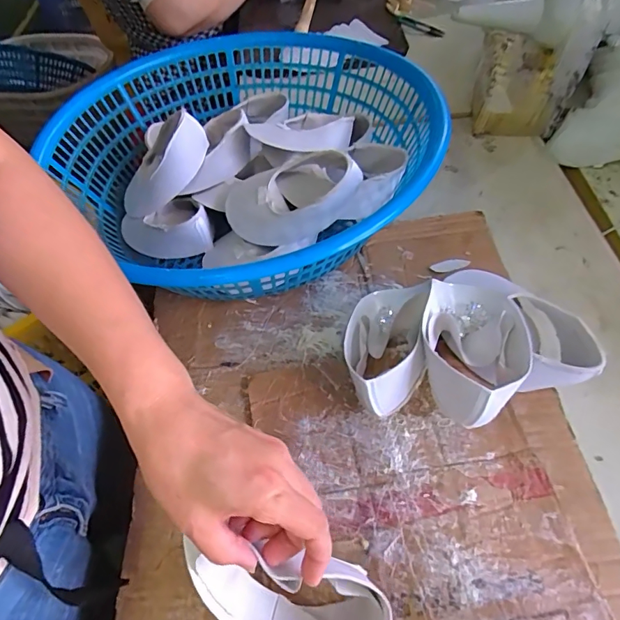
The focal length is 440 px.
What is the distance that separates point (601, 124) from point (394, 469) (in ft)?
1.992

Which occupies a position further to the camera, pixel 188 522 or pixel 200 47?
pixel 200 47

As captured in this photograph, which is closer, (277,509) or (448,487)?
(277,509)

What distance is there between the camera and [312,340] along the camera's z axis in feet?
1.707

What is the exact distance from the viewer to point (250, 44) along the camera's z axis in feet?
2.361

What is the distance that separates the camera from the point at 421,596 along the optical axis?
1.246ft

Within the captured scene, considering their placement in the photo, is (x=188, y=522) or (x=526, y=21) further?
(x=526, y=21)

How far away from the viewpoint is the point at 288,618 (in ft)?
1.163

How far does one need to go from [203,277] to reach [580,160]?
634 millimetres

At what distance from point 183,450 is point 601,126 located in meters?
0.751

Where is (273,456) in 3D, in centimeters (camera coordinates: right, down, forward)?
(-2.2, 8.6, 26.1)

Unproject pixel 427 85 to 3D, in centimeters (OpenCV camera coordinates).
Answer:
(15.2, -29.2, 57.8)

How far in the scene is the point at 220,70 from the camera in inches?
28.78

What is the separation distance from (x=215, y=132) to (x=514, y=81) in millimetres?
439

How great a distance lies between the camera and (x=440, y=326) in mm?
457

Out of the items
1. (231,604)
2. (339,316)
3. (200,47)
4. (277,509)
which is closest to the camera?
(277,509)

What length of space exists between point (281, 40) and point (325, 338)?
0.516 m

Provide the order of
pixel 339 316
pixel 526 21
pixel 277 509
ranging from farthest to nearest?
pixel 526 21, pixel 339 316, pixel 277 509

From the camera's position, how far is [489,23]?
632 millimetres

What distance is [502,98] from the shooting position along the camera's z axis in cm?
66.8

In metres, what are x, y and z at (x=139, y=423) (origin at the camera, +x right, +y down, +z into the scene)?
(-0.099, 0.066, 0.254)

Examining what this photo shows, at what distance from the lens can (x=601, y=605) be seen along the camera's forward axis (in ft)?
1.235

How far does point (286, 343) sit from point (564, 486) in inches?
11.91
